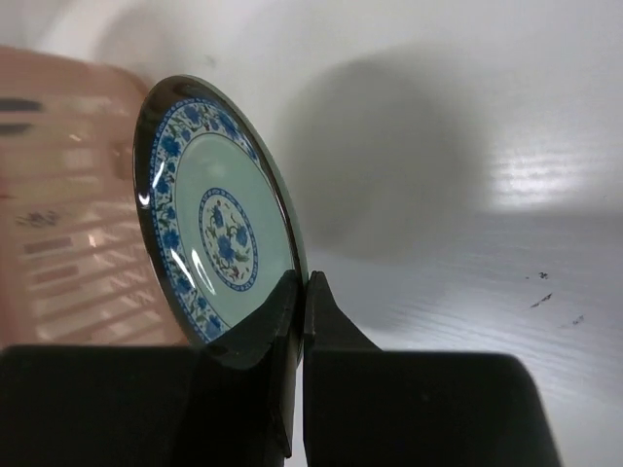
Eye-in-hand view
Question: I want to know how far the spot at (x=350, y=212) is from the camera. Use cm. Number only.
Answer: 22.2

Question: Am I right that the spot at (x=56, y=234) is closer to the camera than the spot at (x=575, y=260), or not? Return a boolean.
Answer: false

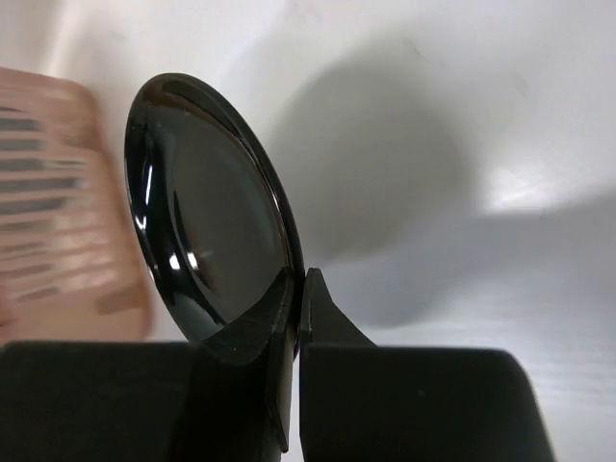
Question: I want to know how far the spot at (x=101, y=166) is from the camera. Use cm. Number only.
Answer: 44.8

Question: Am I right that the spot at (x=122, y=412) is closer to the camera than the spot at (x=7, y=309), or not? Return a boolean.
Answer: true

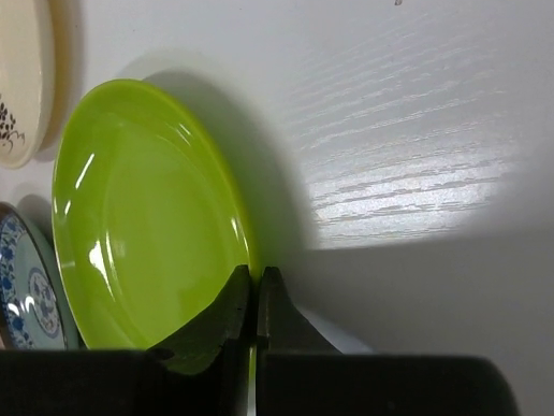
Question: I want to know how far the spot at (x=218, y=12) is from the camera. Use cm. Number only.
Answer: 14.7

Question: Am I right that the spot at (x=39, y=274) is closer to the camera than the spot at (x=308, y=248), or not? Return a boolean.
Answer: false

